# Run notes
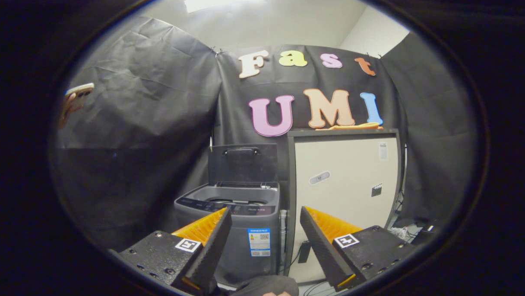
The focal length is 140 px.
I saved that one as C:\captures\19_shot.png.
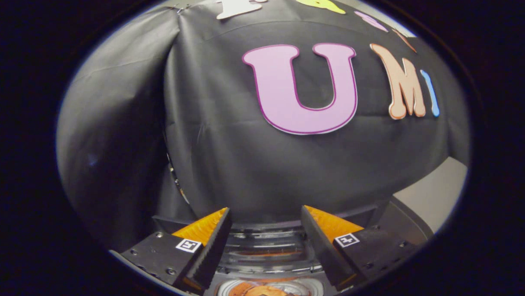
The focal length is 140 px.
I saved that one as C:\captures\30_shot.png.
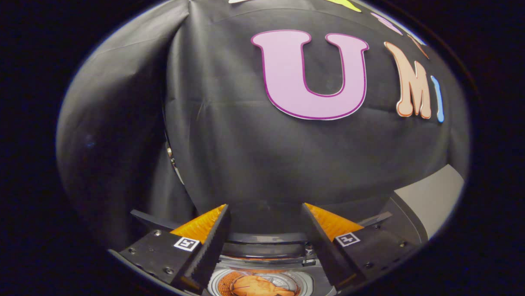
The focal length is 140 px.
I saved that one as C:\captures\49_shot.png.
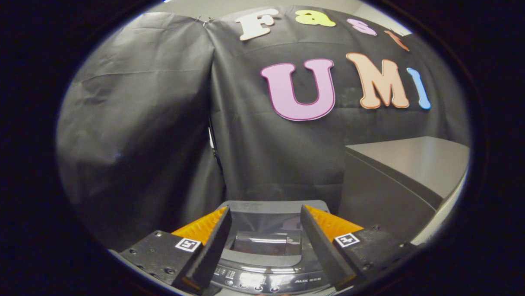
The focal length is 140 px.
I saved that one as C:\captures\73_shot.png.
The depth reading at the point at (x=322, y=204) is 386 millimetres.
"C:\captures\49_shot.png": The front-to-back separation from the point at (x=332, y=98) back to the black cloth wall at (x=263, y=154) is 78 millimetres.
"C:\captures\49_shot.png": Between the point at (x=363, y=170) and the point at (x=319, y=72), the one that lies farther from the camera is the point at (x=363, y=170).
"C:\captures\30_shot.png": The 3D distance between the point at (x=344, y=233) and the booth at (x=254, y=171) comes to 331 millimetres.
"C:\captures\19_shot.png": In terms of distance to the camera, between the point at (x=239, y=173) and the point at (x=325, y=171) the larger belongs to the point at (x=239, y=173).
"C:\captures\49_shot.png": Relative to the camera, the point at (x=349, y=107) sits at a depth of 312 millimetres.
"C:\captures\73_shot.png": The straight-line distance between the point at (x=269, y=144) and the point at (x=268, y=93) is 227 millimetres.
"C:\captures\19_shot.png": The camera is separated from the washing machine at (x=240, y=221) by 351 millimetres.
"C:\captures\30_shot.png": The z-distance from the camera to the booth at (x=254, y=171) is 395 millimetres.
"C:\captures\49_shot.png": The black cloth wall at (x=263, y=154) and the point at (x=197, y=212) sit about 299 millimetres from each other.
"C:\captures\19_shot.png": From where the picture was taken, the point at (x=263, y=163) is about 656 millimetres away.
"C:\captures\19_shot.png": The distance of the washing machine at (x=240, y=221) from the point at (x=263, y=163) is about 349 millimetres.
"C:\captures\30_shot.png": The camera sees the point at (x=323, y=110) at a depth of 339 millimetres.
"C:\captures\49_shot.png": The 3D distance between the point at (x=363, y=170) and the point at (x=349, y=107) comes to 238 millimetres.
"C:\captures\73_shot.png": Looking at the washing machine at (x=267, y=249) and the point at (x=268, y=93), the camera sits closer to the washing machine at (x=267, y=249).
